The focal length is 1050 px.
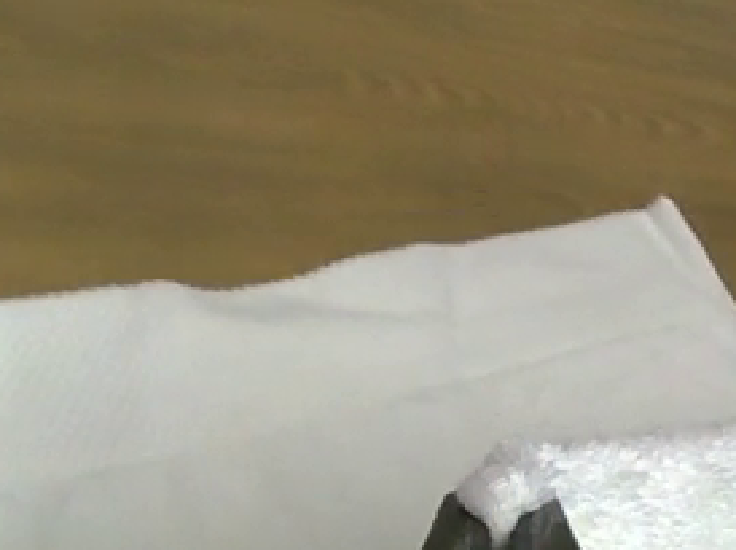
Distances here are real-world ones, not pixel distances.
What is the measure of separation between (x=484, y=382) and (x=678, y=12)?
14.30 inches

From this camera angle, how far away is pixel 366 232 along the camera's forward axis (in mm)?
476

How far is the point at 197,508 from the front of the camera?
369mm

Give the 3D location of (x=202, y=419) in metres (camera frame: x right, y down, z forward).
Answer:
(-0.060, 0.053, 0.392)

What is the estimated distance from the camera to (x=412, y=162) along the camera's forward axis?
20.13 inches

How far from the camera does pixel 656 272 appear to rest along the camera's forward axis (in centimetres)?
53.9

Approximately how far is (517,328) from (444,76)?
152 mm

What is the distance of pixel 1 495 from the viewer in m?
0.350

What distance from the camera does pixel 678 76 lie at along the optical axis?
0.650 meters

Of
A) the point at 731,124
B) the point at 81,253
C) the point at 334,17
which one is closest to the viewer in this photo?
the point at 81,253

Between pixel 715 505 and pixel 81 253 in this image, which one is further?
pixel 81 253

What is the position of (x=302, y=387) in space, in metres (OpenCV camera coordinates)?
(-0.026, 0.044, 0.417)

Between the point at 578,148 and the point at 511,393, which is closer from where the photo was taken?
the point at 511,393

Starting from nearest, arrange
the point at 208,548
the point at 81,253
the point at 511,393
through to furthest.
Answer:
the point at 208,548 → the point at 81,253 → the point at 511,393

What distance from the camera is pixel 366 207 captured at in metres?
0.484

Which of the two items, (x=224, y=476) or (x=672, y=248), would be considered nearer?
(x=224, y=476)

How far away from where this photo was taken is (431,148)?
1.711 feet

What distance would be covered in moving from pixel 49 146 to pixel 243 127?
0.084 metres

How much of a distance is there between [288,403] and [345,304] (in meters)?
0.057

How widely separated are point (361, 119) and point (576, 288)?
13.1 cm

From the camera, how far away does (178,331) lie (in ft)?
1.345

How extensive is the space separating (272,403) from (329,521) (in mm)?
53

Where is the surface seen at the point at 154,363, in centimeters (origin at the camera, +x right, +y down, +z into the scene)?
(-7.8, 3.3, 39.9)
